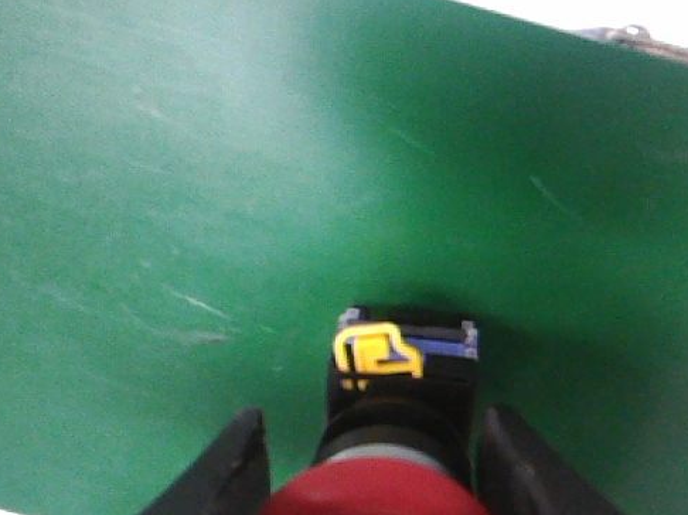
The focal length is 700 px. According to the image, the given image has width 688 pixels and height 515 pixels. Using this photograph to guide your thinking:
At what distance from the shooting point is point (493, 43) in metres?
0.148

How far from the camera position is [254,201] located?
0.161 meters

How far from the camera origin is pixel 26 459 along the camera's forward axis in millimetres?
183

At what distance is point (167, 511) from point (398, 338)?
0.175 ft

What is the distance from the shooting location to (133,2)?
15.1 cm

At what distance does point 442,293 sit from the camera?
164 millimetres

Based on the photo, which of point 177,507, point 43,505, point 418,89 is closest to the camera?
point 177,507

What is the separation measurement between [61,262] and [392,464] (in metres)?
0.108

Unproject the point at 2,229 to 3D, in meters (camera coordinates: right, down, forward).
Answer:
(-0.079, -0.006, 0.167)

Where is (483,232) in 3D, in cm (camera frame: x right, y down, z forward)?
(3.2, -0.6, 15.9)

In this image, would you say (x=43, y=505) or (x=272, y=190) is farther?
(x=43, y=505)

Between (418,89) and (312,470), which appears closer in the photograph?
(312,470)

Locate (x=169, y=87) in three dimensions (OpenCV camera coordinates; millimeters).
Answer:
(-38, -37, 156)

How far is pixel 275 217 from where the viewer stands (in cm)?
16.2

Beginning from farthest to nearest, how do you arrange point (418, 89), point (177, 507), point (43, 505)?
point (43, 505)
point (418, 89)
point (177, 507)

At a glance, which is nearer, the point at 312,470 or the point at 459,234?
the point at 312,470

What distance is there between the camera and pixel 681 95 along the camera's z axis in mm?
149

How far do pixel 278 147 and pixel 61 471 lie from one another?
0.335 ft

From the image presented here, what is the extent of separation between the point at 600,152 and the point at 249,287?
86 mm

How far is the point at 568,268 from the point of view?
6.31 inches

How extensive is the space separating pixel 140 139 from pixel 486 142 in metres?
0.077

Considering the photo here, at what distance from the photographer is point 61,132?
16.0 cm

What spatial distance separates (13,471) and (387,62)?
0.459ft
